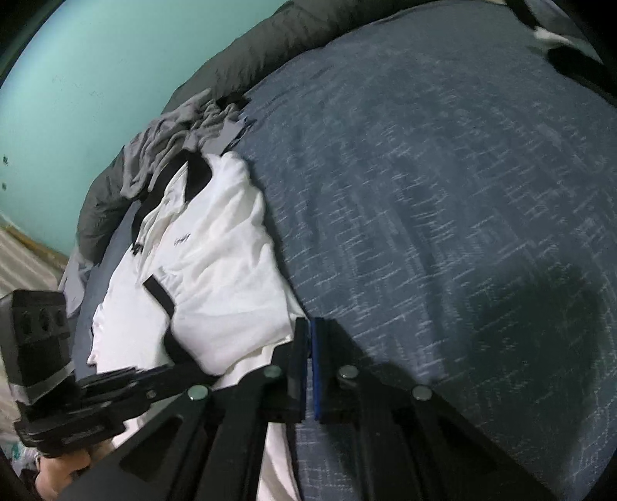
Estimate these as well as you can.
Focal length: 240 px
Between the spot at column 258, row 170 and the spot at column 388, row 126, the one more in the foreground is the spot at column 388, row 126.
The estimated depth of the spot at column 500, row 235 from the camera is 3.3 inches.
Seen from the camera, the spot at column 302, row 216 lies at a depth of 6.4 inches.
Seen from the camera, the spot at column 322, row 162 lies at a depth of 7.1 inches.
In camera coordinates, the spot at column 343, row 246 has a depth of 5.4 inches.
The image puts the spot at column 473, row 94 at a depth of 4.8 inches.
